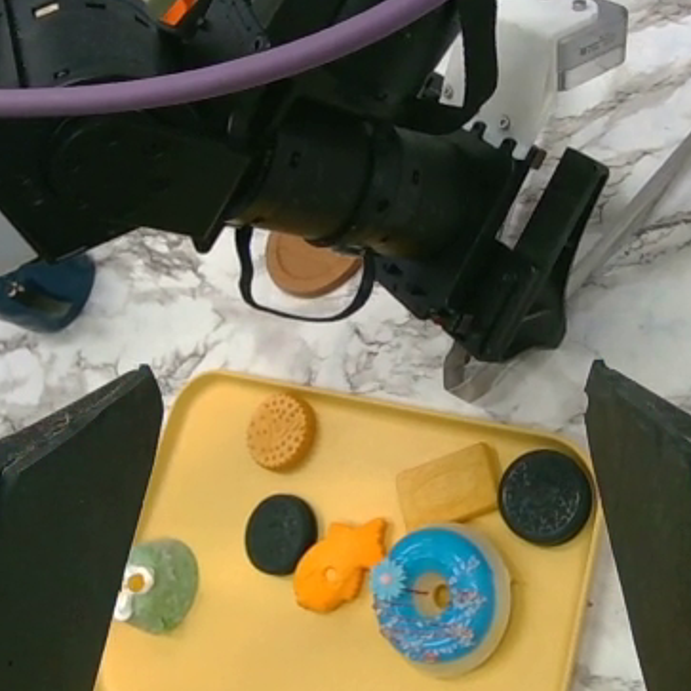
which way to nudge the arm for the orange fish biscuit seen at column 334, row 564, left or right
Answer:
Left.
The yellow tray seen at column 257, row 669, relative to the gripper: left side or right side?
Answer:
Left.
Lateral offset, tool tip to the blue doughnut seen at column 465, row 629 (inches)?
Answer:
Right: 1.4 inches.
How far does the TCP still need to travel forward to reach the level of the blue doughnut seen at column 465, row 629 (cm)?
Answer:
1.9 centimetres.
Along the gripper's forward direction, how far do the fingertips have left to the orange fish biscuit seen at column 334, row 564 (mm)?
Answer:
66 millimetres.
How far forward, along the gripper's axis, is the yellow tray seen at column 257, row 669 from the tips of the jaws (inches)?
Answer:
1.0 inches.
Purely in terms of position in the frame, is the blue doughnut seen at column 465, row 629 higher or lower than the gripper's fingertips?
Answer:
Lower.
